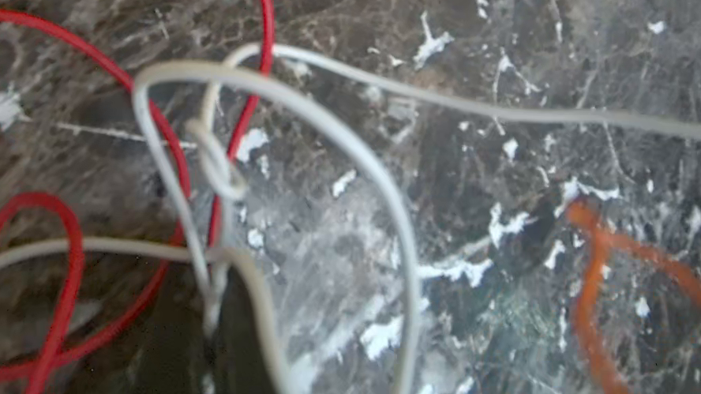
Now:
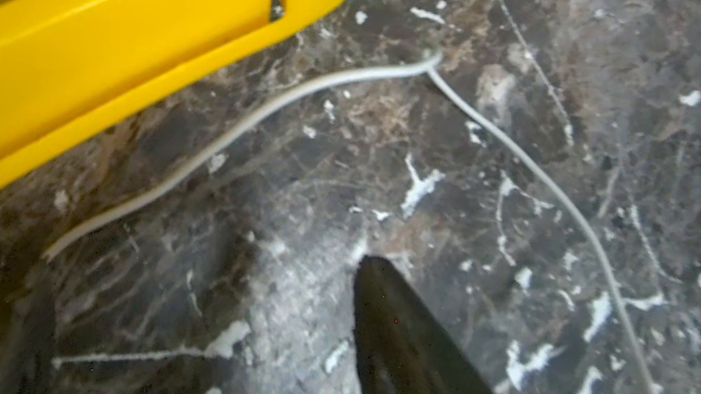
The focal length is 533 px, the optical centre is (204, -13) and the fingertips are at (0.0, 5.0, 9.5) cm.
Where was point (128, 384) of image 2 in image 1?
[146, 166]
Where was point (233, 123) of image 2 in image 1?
out of view
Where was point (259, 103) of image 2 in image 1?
out of view
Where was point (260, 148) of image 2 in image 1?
out of view
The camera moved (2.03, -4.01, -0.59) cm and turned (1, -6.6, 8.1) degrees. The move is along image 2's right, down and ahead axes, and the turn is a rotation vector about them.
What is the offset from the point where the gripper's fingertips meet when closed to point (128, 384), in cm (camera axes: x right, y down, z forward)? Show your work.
In image 1: (146, 166)
Lens distortion: small
With the camera's turn undone = (146, 166) rotated by (-1, 6.6, -8.1) degrees = (234, 178)
Parallax in y = 178 - 384 = -206 px
Pixels from centre = 178 - (-13) = 191 px
Depth = (focal length · move down - pixels from centre · move ahead) / parallax = (533 · (-4.01) - 191 · (-0.59)) / (-206) = (-2137.33 - (-112.69)) / (-206) = -2024.64 / (-206) = 9.8 cm
Right of the camera ≈ -1.4 cm
Down from the camera ≈ 6.9 cm
Offset = (right, down, depth) - fingertips = (-1.4, 6.9, 9.8) - (0.0, 5.0, 9.5) = (-1.4, 1.9, 0.3) cm
Would closing now pinch that exact spot? maybe
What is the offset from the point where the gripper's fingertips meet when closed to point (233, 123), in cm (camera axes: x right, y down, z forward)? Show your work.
In image 1: out of view, so can't triangulate
Depth by eye ≈ 12.3 cm
Right of the camera ≈ 0.7 cm
Down from the camera ≈ 2.9 cm
Offset = (right, down, depth) - fingertips = (0.7, 2.9, 12.3) - (0.0, 5.0, 9.5) = (0.7, -2.1, 2.8) cm
Would closing now pinch that exact spot? no
